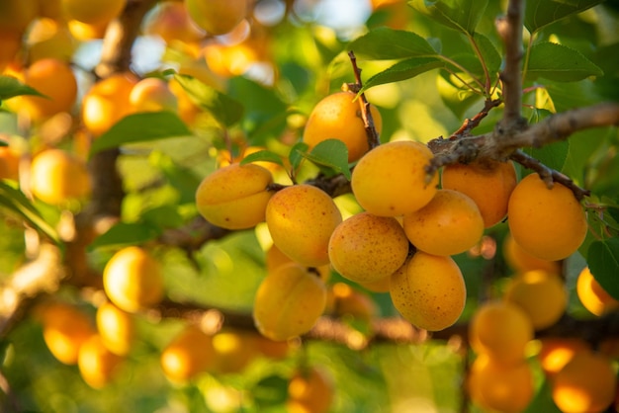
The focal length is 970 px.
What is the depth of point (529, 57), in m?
0.564
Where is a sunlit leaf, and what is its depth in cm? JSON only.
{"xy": [391, 44], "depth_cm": 58.2}
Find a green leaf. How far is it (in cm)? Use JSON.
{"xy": [140, 129], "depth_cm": 69.4}
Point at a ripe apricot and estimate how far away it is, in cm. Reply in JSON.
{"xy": [394, 179], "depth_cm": 49.0}
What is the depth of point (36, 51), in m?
0.845
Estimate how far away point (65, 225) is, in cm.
84.9
